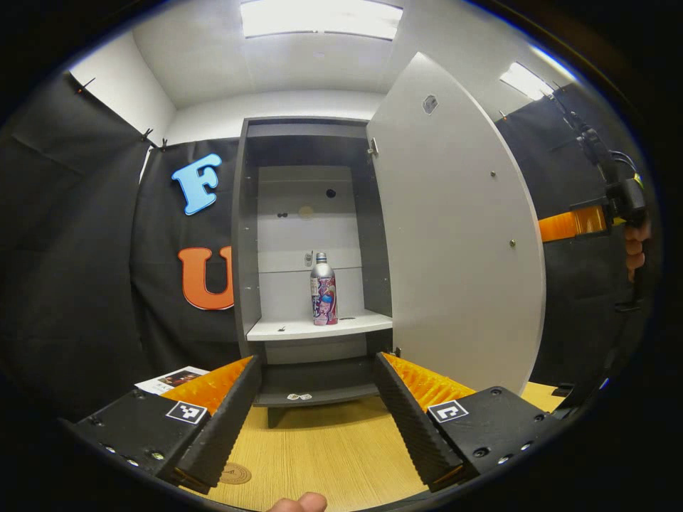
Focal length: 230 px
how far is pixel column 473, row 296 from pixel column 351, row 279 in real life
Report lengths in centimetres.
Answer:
50.0 centimetres
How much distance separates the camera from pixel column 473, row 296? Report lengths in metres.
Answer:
0.282 metres
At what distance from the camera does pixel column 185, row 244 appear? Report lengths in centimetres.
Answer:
79.2 centimetres
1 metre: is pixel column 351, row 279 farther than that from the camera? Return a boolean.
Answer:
false
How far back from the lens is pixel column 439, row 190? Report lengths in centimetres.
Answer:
34.0 centimetres
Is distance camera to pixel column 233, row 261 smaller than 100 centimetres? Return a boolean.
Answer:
true
